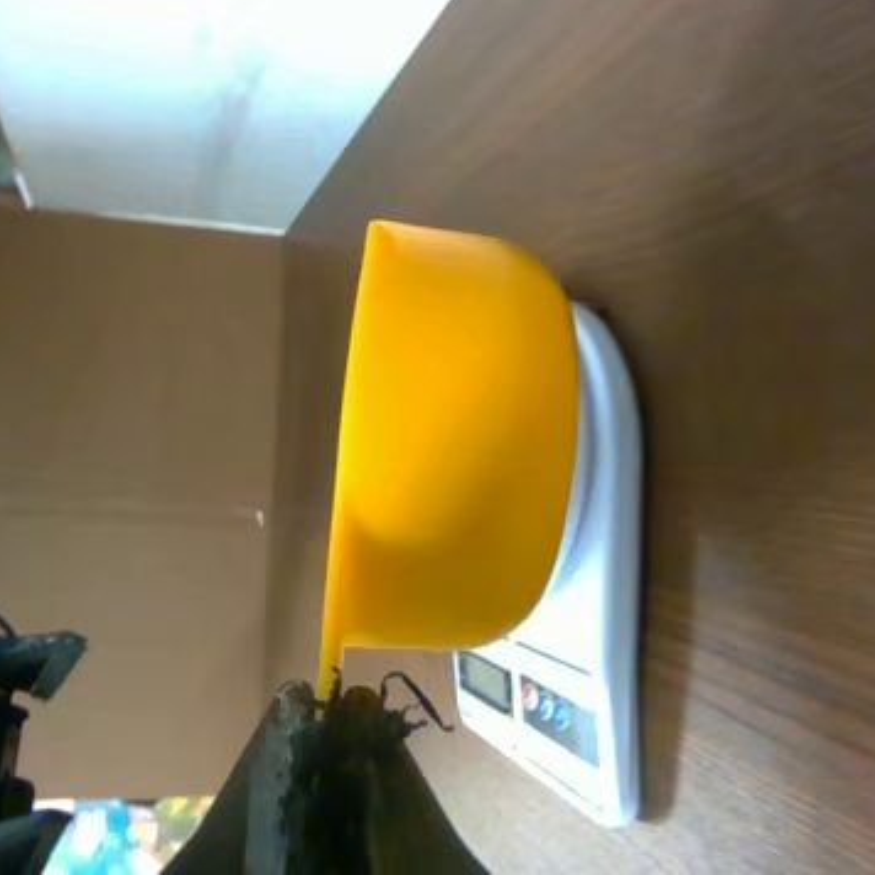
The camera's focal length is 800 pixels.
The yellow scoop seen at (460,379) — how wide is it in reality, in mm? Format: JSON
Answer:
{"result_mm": 29}
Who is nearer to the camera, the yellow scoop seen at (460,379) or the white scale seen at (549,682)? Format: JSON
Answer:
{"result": "yellow scoop"}
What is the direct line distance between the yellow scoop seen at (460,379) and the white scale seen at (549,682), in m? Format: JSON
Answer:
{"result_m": 0.288}
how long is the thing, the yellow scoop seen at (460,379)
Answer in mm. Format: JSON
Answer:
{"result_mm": 56}
